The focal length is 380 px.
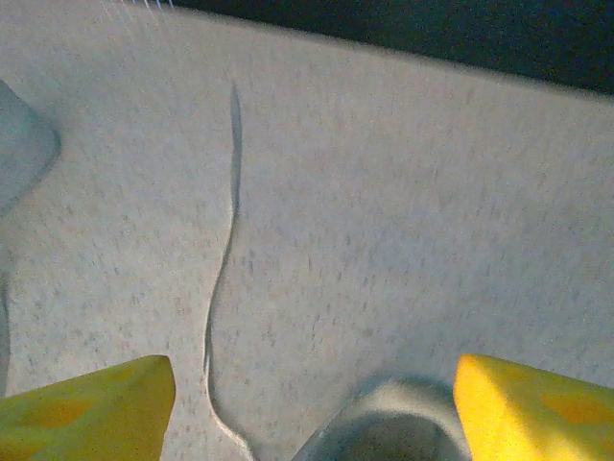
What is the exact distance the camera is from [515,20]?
1.061 feet

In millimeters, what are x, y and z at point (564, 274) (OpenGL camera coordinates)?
(196, -30, -284)

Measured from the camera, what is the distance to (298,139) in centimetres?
34.6

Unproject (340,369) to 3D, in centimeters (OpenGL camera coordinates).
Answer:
(2.2, -9.4, -26.2)

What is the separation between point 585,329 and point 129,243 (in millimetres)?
355

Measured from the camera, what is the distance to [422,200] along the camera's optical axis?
31.5cm

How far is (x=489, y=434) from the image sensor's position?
78mm

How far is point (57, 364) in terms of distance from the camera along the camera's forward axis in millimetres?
271

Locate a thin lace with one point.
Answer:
(224, 259)

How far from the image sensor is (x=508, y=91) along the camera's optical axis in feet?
1.18

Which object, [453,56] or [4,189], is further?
[453,56]

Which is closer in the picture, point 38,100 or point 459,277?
point 459,277

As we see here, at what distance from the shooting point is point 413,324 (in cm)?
27.3

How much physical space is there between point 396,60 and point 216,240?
25.8 centimetres

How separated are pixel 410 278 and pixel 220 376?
6.18 inches

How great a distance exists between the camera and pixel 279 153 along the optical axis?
341 millimetres

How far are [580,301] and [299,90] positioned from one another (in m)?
0.30

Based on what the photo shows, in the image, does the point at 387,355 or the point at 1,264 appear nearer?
the point at 387,355
